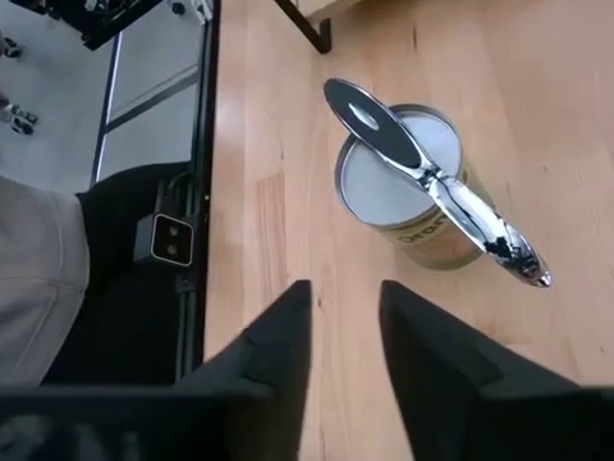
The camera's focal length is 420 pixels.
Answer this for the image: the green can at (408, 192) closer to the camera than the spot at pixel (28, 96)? Yes
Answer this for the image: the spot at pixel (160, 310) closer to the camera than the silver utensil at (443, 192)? No
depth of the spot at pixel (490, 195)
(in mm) Roughly 271mm
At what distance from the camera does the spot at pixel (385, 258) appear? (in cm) Roughly 29.8cm
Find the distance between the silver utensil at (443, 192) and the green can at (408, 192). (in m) Roughly 0.019m
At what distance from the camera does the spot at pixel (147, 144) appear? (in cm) Roughly 193.6cm
